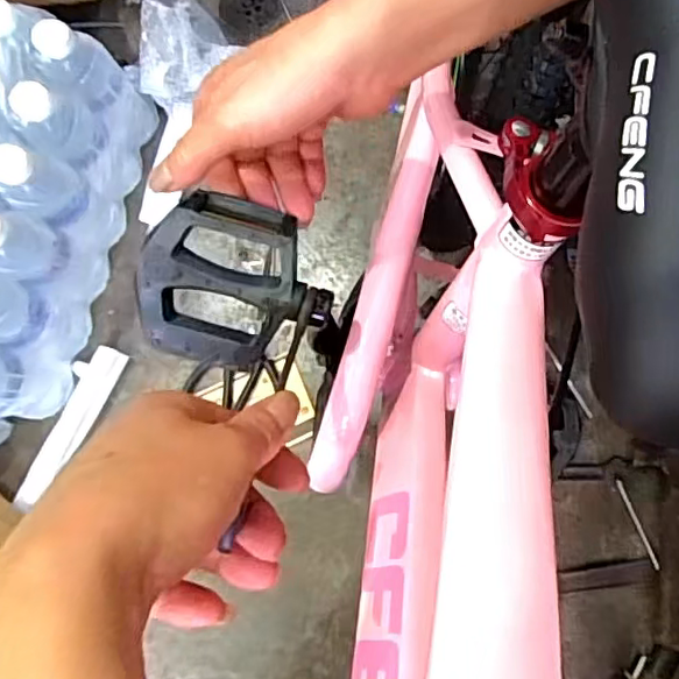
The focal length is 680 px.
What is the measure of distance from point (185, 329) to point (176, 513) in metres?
0.17

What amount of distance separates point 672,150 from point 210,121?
227mm

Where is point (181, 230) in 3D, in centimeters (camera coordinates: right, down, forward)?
(-8.3, -6.5, 37.5)

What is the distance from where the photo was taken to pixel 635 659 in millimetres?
693

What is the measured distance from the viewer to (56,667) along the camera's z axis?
19.9cm

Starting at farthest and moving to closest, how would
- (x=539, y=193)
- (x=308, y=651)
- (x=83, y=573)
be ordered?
(x=308, y=651) > (x=539, y=193) > (x=83, y=573)

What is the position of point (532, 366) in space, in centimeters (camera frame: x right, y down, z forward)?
(9.2, 0.8, 31.5)

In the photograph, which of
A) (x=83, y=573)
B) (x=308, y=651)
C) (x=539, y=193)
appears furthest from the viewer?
(x=308, y=651)

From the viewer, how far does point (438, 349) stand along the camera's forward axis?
18.00 inches

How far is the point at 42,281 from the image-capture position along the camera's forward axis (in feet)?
2.25

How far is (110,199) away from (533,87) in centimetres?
51.3

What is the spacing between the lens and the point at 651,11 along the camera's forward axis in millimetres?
159

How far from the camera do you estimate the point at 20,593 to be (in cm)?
21.0

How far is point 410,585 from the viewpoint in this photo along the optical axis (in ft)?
1.15

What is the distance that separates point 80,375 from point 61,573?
0.60 metres

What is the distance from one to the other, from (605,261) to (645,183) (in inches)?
0.84

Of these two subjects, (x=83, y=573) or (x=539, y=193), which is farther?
(x=539, y=193)

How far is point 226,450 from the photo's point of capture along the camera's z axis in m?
0.27

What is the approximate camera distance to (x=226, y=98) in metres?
0.31

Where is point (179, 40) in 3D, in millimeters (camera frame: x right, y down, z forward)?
(-172, -335, 711)

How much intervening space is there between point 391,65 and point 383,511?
0.24 m
